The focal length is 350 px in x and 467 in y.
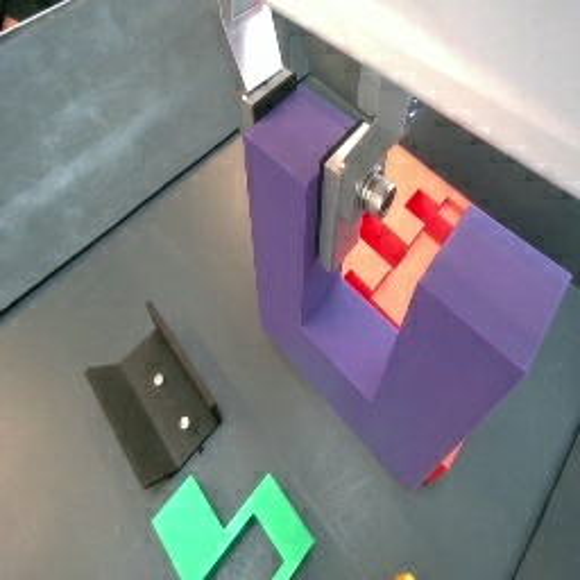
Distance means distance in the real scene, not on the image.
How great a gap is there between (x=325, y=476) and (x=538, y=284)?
305 millimetres

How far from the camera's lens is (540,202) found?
442 millimetres

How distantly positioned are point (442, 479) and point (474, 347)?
32.0 centimetres

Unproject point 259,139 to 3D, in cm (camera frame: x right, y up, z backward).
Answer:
(-0.8, 3.8, -11.9)

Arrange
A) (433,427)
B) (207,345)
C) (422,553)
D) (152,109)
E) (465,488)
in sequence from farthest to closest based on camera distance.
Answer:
(152,109), (207,345), (465,488), (422,553), (433,427)

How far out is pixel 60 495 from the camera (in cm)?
35.3

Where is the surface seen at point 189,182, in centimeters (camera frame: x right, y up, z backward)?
(-14.1, 12.0, -52.7)

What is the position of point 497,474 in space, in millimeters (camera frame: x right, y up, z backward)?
(219, -142, -358)

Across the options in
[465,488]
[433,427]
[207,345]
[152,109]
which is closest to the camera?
[433,427]

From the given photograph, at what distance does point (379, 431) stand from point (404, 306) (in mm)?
250

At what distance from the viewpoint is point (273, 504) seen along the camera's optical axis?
1.056 feet

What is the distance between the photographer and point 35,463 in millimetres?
366

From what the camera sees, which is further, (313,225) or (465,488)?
(465,488)

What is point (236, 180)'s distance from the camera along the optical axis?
20.80 inches

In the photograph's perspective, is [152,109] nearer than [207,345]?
No

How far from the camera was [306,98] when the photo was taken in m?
0.129

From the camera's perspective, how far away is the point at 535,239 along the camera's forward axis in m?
0.459

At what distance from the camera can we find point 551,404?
1.269 feet

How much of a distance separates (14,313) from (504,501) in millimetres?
580

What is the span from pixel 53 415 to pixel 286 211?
38.7cm

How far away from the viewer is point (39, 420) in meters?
0.384

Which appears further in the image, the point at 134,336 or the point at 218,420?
the point at 134,336
